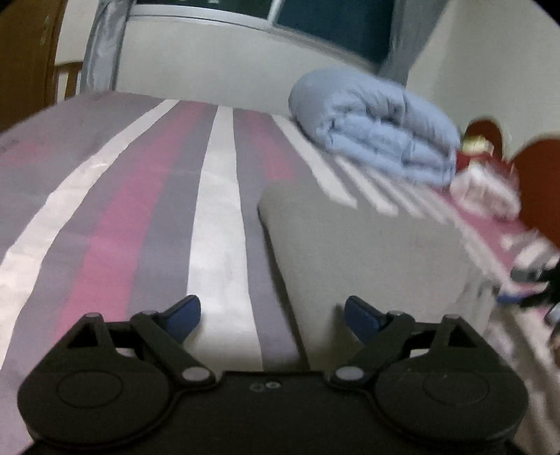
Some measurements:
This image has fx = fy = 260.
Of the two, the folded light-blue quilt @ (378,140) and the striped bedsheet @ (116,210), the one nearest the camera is the striped bedsheet.
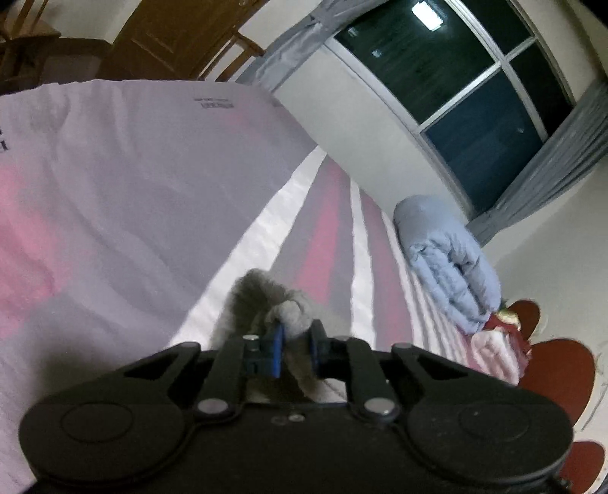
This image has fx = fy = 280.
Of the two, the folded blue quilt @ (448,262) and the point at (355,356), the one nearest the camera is the point at (355,356).
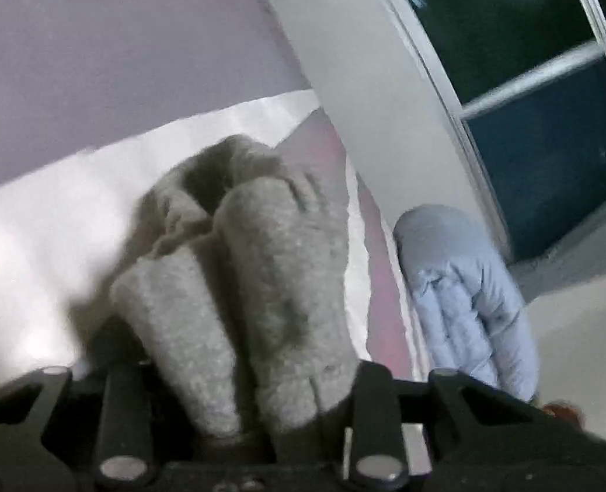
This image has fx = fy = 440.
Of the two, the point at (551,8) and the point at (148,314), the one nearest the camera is the point at (148,314).
